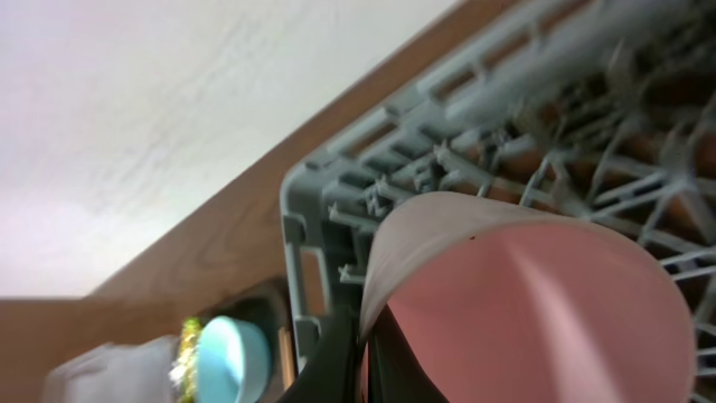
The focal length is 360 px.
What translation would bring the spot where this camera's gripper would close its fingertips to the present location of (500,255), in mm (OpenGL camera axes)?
(68, 9, -72)

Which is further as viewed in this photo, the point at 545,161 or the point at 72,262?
the point at 72,262

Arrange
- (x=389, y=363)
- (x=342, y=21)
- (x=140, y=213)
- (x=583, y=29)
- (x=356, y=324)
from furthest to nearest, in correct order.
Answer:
1. (x=140, y=213)
2. (x=342, y=21)
3. (x=583, y=29)
4. (x=356, y=324)
5. (x=389, y=363)

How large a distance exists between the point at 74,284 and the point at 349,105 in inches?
37.85

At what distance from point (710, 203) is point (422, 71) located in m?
0.27

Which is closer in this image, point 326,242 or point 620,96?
point 620,96

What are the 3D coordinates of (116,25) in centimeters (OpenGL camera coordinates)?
(-22.3, 16.4, -33.7)

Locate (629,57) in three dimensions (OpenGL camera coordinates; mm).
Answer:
(193, 100, -252)

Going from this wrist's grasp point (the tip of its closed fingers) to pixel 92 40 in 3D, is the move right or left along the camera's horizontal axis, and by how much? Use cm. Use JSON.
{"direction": "left", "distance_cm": 25.3}

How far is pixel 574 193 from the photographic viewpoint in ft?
0.84

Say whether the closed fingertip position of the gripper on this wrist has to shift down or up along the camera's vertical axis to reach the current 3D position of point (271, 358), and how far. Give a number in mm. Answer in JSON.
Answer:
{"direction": "down", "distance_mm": 165}

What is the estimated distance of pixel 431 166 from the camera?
0.34 meters

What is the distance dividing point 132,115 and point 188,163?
12.3 centimetres

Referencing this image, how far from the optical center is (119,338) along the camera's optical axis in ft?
2.74

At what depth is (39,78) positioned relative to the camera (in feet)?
1.23

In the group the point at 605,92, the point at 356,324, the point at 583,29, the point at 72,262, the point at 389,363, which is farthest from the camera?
the point at 72,262

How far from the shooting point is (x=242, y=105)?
0.46 m

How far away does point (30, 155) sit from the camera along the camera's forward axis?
0.48 metres

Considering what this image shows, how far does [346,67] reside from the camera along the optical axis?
435 millimetres

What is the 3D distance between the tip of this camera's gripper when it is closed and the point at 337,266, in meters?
0.26

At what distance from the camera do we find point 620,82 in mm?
253

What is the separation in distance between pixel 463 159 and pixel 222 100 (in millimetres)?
304

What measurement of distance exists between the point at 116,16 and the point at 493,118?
1.148 ft

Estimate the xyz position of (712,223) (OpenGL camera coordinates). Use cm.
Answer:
(20.5, -1.3, -20.6)

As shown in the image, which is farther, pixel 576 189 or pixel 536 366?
pixel 576 189

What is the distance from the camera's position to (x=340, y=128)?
46.0cm
